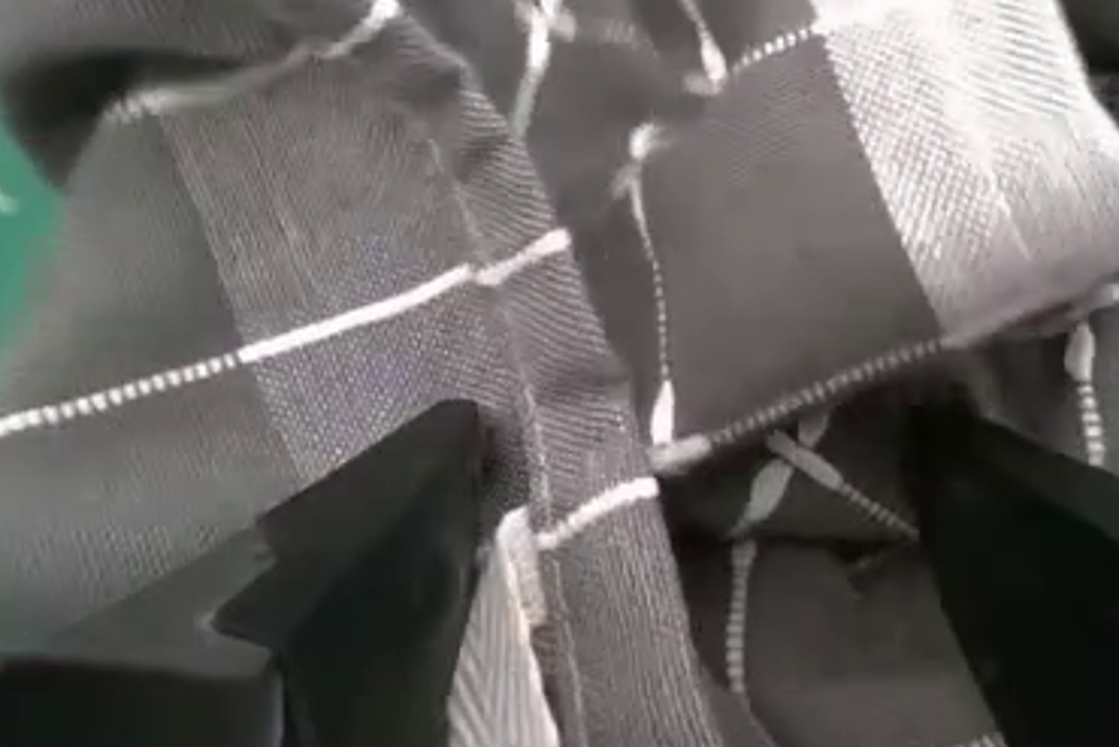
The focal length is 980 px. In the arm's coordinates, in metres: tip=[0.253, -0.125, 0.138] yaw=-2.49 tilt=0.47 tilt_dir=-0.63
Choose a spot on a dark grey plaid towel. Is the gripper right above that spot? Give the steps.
Dark grey plaid towel: pixel (781, 176)
Where the gripper would land: (709, 442)
Offset right in the picture ~ 0.008 m
Offset up in the picture ~ 0.028 m
Picture right, in the arm's axes = (cos(yaw), sin(yaw)) = (cos(-2.49), sin(-2.49)) = (-0.795, -0.606)
Picture up, in the arm's axes = (-sin(yaw), cos(yaw)) = (0.606, -0.795)
Move = offset right * picture right + offset up * picture up = 0.008 * (-0.795, -0.606) + 0.028 * (0.606, -0.795) = (0.011, -0.027) m
New position = tip + move = (0.253, -0.125) + (0.011, -0.027) = (0.264, -0.152) m
Length of the move = sqrt(0.011**2 + (-0.027)**2) = 0.029 m
Lined up (within 0.02 m)? 0.029 >= 0.02, so no
